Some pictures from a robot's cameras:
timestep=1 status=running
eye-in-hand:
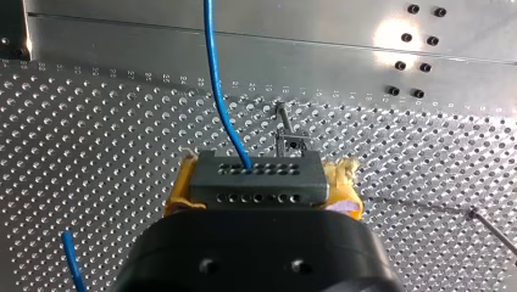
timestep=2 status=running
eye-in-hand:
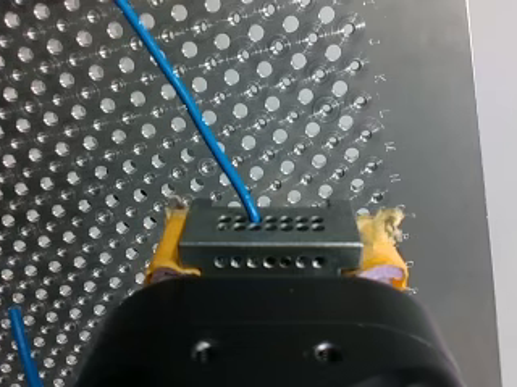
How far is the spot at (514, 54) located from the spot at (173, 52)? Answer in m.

0.193 m

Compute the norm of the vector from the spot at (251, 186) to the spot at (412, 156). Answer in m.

0.101 m

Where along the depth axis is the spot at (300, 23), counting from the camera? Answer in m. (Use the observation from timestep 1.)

0.404 m

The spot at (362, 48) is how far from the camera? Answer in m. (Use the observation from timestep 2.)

0.271 m

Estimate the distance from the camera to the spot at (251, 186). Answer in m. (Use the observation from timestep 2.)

0.309 m

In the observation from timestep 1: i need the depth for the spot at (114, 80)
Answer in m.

0.423 m

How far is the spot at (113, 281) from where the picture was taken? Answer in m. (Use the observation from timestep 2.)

0.353 m

